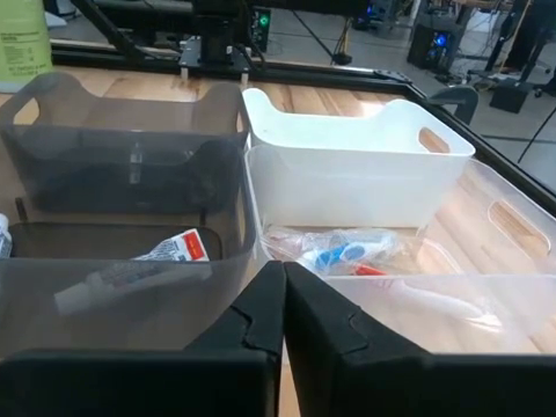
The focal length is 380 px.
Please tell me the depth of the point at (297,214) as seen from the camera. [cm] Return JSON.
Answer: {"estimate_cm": 33.4}
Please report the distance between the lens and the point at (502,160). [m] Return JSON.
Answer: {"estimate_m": 0.511}
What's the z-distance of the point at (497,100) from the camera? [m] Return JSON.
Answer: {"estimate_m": 4.112}
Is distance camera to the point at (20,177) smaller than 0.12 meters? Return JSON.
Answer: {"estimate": false}
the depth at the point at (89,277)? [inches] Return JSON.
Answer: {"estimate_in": 6.7}
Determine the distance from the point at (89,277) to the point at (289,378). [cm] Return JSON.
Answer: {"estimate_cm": 13.2}
